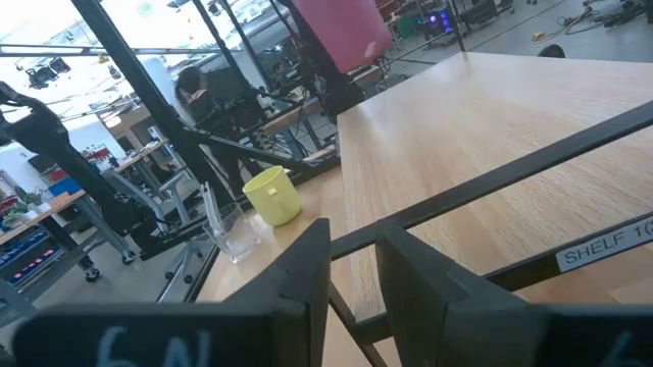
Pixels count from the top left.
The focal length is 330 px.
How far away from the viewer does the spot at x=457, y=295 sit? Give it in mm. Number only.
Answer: 63
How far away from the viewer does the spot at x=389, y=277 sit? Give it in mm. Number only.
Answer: 93
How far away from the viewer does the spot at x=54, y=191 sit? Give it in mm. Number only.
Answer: 3496
